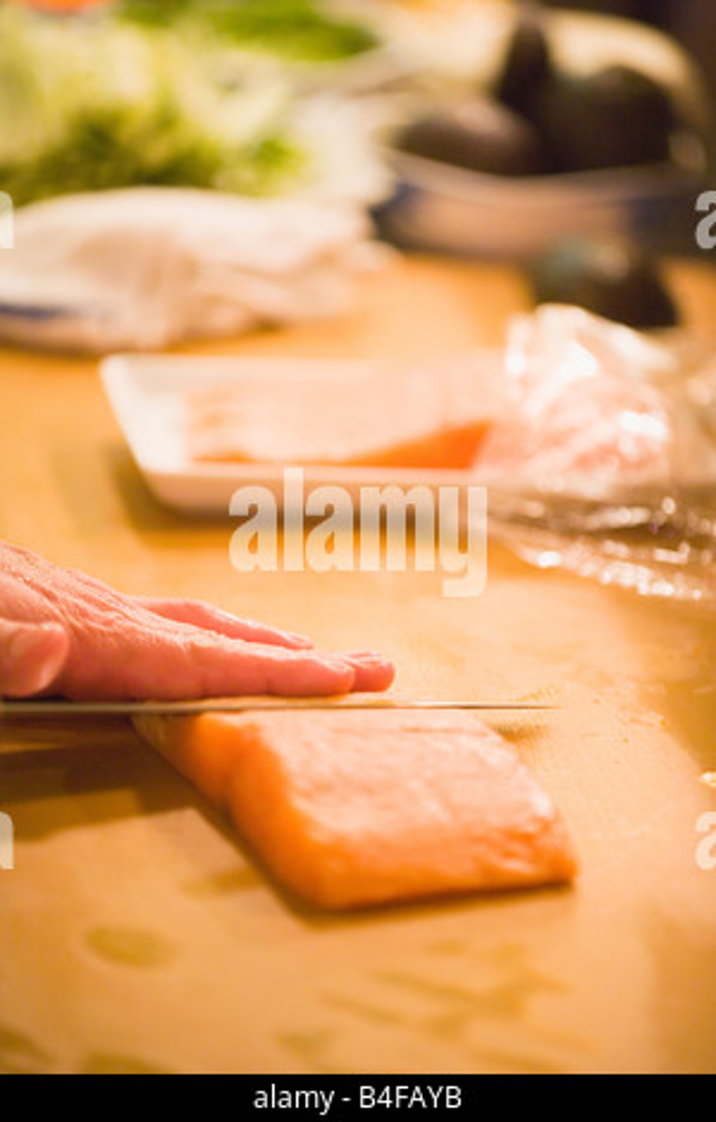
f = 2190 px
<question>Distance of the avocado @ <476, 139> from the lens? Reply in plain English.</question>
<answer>1331mm from the camera.</answer>
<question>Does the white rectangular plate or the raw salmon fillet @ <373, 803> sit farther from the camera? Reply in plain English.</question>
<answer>The white rectangular plate.</answer>
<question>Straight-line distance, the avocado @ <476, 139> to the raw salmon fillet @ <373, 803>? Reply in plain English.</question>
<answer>Around 722mm, point to point.</answer>
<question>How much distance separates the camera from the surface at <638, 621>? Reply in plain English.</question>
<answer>Around 853mm.</answer>
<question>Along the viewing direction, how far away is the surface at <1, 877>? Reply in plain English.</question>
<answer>Roughly 682mm from the viewpoint.</answer>
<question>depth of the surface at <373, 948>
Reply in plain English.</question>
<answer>About 665mm from the camera.</answer>
